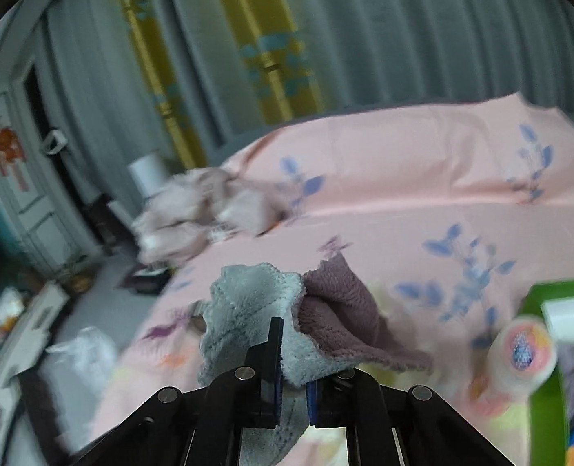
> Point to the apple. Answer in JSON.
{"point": null}
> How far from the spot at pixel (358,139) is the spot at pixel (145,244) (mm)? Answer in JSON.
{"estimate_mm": 551}
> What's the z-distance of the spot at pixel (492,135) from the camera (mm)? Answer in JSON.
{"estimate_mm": 386}
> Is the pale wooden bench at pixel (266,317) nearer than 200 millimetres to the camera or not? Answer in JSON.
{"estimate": null}
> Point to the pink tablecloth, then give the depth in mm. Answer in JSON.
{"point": [416, 175], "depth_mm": 476}
